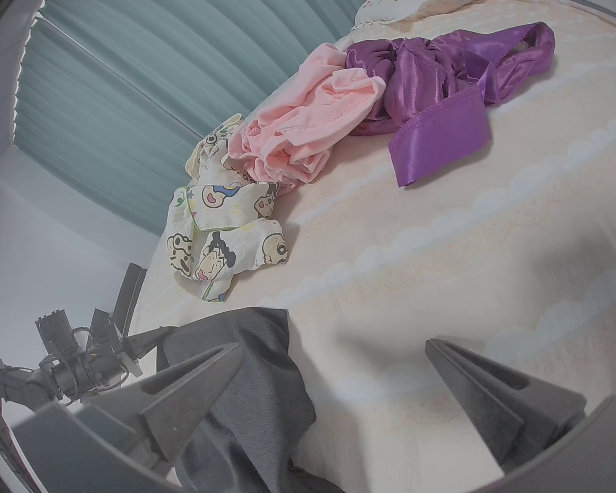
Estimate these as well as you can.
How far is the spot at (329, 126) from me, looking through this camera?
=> 5.8 inches
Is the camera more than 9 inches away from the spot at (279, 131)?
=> no
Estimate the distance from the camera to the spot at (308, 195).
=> 8.5 inches
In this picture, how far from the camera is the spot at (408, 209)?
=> 5.0 inches
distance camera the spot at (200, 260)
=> 8.1 inches
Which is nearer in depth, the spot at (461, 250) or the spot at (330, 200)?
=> the spot at (461, 250)
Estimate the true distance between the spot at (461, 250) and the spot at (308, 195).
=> 6.3 inches
